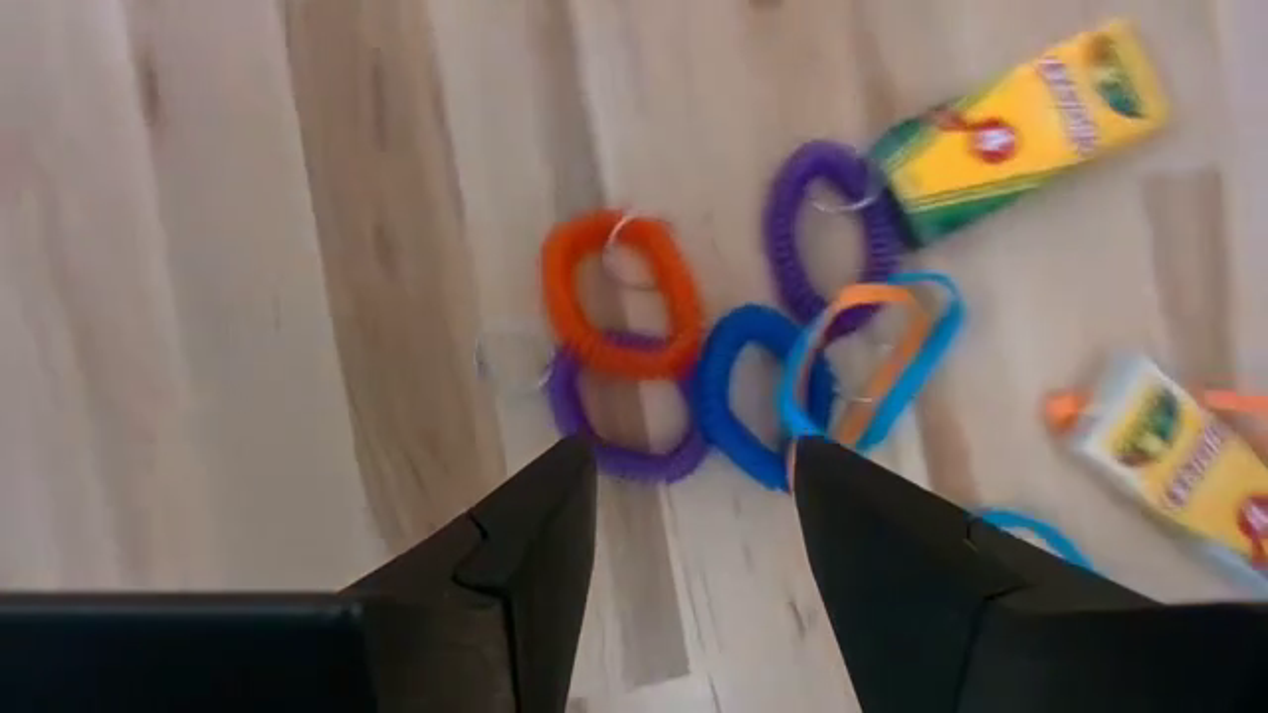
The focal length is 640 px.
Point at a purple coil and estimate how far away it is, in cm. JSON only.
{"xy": [825, 159], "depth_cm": 20.2}
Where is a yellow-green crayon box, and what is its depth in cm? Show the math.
Pixel: (971, 155)
Opposite edges: (995, 83), (1043, 180)
Size in pixels = √((1043 - 995)² + (180 - 83)²) = 108 px
Real size ≈ 3.5 cm
Depth = focal length × real size / size in pixels = 640 × 3.5 / 108 = 20.7 cm
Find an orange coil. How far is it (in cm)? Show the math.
Pixel: (579, 238)
Opposite edges: (545, 295), (696, 295)
Size in pixels = 696 - 545 = 151 px
Real size ≈ 4.5 cm
Depth = focal length × real size / size in pixels = 640 × 4.5 / 151 = 19.1 cm
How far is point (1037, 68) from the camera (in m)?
0.20
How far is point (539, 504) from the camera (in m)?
0.08
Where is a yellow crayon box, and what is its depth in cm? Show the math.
Pixel: (1146, 434)
Opposite edges: (1151, 512), (1221, 424)
Size in pixels = √((1221 - 1151)² + (512 - 424)²) = 112 px
Real size ≈ 3.7 cm
Depth = focal length × real size / size in pixels = 640 × 3.7 / 112 = 21.1 cm
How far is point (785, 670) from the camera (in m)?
0.20
